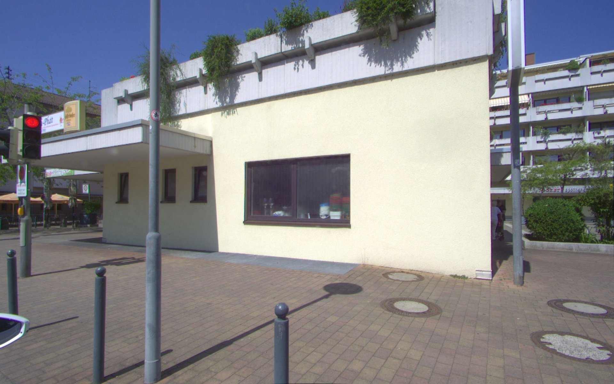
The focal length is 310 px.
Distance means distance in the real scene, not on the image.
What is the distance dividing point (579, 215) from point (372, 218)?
784 centimetres

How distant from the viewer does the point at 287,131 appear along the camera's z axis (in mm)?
7658

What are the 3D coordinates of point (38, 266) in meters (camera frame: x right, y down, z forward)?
(-5.84, 1.43, 6.82)

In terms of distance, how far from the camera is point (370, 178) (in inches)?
263

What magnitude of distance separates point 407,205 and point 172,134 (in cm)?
574

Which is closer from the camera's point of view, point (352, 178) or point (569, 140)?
point (352, 178)

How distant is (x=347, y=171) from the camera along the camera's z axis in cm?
701

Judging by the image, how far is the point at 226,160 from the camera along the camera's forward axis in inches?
337

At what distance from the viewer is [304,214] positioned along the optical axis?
801 cm

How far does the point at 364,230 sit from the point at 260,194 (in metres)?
4.34

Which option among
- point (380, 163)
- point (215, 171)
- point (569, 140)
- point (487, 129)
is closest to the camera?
point (487, 129)

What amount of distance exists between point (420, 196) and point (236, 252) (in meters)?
4.85

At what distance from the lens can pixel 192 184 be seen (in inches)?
364

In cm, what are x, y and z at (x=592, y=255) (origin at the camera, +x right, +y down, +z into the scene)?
(822, 159, 905)

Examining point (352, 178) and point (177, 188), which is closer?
point (352, 178)

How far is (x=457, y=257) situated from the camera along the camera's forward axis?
5.84 m

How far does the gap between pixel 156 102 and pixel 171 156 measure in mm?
7396

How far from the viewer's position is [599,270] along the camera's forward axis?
6727mm

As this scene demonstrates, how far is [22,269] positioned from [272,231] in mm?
5323

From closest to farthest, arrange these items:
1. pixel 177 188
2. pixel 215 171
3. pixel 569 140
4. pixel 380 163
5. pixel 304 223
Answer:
pixel 380 163 < pixel 304 223 < pixel 215 171 < pixel 177 188 < pixel 569 140

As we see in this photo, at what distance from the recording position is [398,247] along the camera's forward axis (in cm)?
635

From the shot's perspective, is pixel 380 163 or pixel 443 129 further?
pixel 380 163

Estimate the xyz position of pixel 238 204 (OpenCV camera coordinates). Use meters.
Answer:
(-1.82, 0.17, 8.34)
